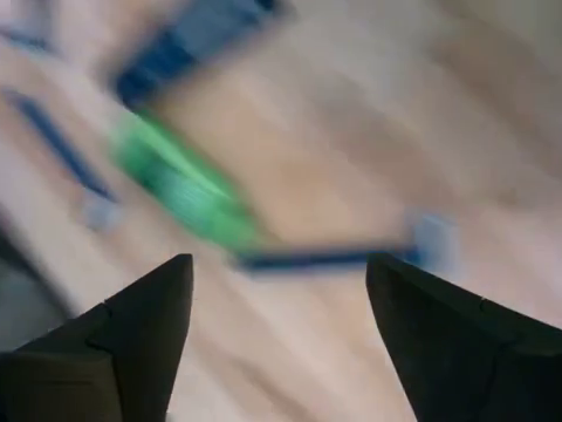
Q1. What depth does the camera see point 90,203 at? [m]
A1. About 0.269 m

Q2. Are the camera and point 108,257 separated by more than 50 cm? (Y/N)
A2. N

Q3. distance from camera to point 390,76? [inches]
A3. About 7.1 in

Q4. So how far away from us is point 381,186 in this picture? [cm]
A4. About 19.4 cm

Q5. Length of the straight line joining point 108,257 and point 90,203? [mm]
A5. About 42 mm

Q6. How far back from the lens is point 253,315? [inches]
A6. About 9.6 in

